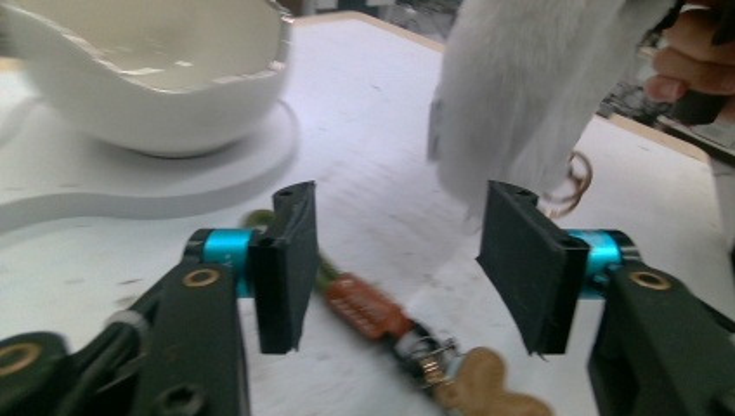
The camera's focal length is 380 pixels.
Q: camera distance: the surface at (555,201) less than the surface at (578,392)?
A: No
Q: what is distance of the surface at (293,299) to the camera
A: Approximately 8.4 cm
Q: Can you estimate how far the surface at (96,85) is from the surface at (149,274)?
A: Approximately 8.7 cm
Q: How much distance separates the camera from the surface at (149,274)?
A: Approximately 17.5 cm
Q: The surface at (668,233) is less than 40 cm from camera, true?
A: Yes
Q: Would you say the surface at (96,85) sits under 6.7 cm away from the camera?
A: No
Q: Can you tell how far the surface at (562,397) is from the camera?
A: Approximately 16.8 cm
